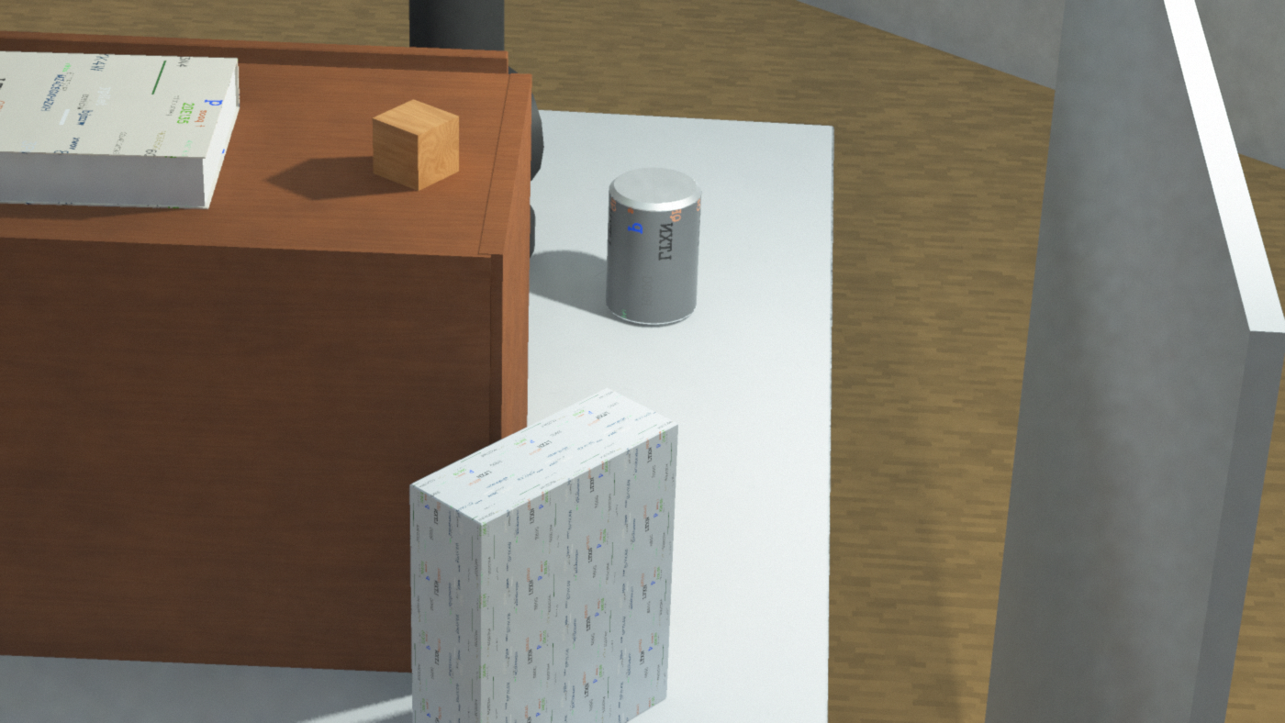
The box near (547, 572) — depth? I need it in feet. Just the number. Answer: 5.5
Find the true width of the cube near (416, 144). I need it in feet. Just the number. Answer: 0.2
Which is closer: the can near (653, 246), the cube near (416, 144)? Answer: cube
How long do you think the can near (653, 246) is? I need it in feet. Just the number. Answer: 0.4
